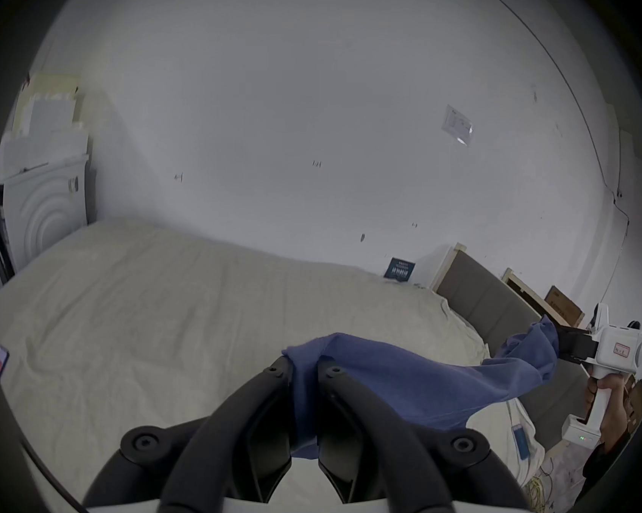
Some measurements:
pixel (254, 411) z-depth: 5.8 cm
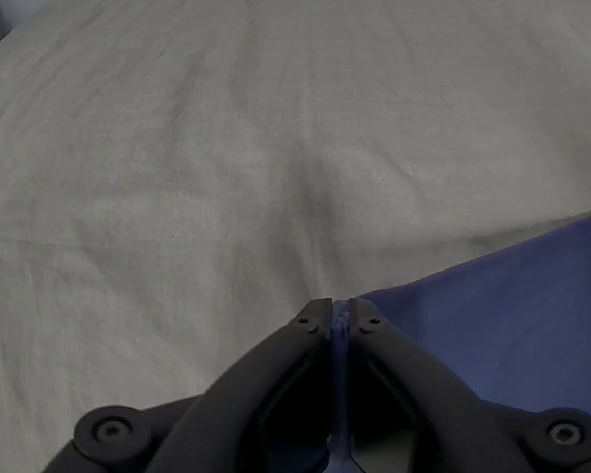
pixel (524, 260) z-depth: 18.1 cm
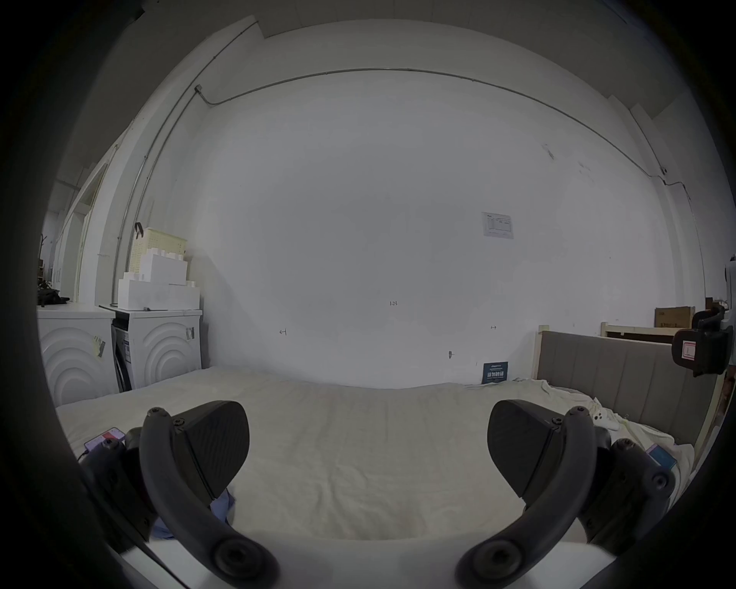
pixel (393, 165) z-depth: 124.1 cm
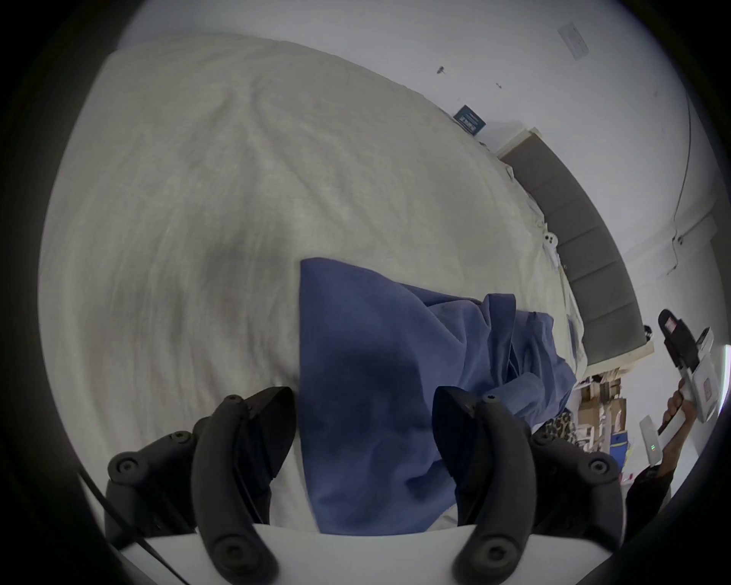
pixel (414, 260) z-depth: 18.5 cm
